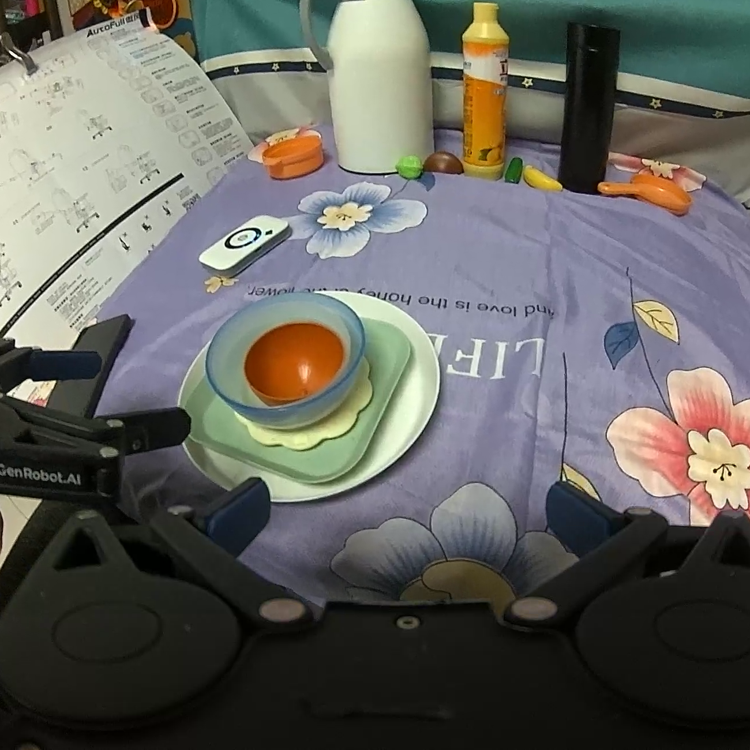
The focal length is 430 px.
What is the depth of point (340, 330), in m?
0.272
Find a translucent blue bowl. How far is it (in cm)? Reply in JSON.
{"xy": [238, 334], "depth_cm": 27.1}
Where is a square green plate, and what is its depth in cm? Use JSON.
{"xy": [218, 431], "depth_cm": 27.6}
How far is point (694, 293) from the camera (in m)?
0.353
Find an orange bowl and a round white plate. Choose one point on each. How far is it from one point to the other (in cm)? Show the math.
Orange bowl: pixel (292, 360), depth ≈ 27.9 cm
Round white plate: pixel (411, 407), depth ≈ 27.6 cm
Offset across the image ≈ 8.5 cm
Depth offset = 27.9 - 27.6 = 0.3 cm
Distance = √(offset across the image² + depth offset²) = √(8.5² + 0.3²) = 8.5 cm
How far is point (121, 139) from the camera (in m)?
0.479
